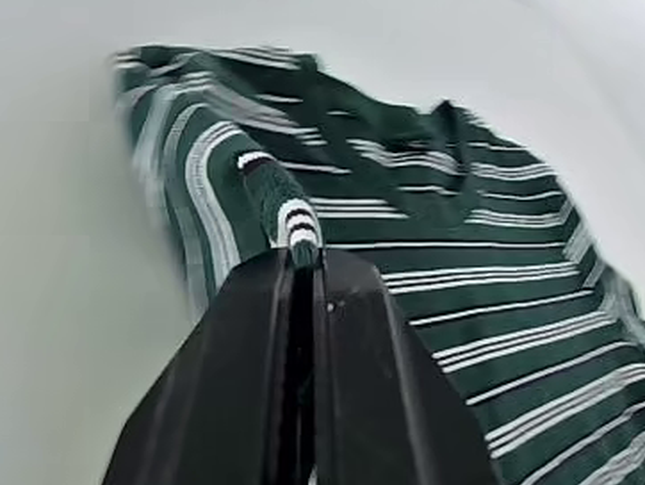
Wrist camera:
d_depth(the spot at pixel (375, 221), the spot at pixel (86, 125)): 6 centimetres
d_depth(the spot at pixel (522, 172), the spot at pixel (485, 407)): 15 centimetres
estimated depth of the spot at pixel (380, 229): 23 centimetres
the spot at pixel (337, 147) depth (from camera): 23 centimetres
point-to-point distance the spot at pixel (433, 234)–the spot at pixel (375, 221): 4 centimetres
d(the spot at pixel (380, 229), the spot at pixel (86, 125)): 12 centimetres
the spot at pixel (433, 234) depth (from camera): 25 centimetres
